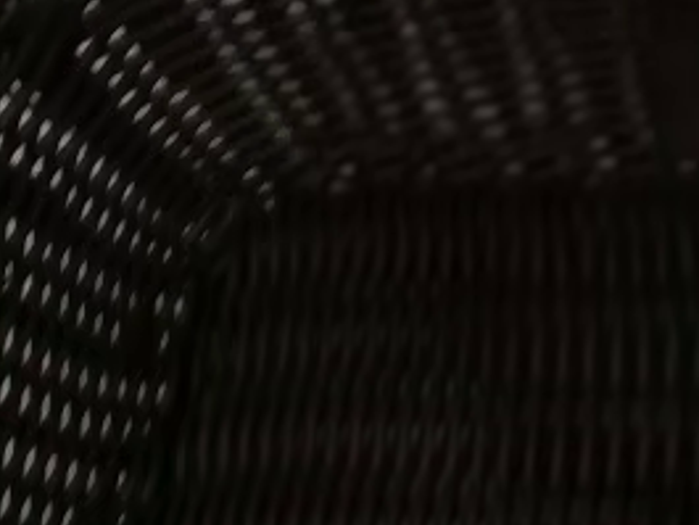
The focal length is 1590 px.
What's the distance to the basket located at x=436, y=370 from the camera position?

It's roughly 378mm from the lens.

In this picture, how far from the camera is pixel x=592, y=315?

It's 369mm away.

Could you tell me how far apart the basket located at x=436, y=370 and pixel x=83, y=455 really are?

It comes to 85mm.

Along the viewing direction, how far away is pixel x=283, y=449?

That's 383mm.

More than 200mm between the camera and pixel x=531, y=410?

Yes.

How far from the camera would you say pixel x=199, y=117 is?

It's 399mm away.

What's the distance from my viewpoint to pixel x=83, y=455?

Looks like 388mm.

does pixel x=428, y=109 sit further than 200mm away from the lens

Yes.

